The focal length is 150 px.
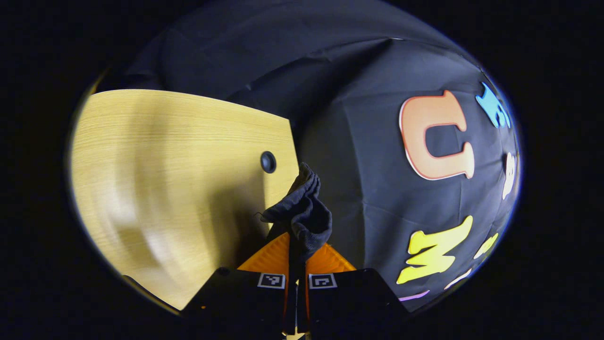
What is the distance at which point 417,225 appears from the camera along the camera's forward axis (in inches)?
12.85

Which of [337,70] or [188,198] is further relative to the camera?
[337,70]

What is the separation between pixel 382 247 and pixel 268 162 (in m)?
0.438

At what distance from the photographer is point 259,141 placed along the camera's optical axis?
29.5 cm

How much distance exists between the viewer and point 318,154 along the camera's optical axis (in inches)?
16.68

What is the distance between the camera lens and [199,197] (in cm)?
16.8

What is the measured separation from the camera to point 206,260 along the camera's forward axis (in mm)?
146

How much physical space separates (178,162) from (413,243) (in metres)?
0.610

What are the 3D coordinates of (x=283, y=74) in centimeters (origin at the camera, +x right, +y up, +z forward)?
(-5.5, 34.9, 37.3)

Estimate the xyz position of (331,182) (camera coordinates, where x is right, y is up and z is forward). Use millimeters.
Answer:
(84, -31, 421)

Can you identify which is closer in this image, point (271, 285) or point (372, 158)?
point (271, 285)

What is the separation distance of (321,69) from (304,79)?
0.213ft

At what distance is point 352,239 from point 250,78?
0.660m

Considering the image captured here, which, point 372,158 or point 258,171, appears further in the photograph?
point 372,158

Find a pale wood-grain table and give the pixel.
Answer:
(165,179)

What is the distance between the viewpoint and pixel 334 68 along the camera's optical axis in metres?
0.333

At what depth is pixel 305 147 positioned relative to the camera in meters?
0.441

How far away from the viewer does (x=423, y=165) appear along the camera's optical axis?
0.301 m
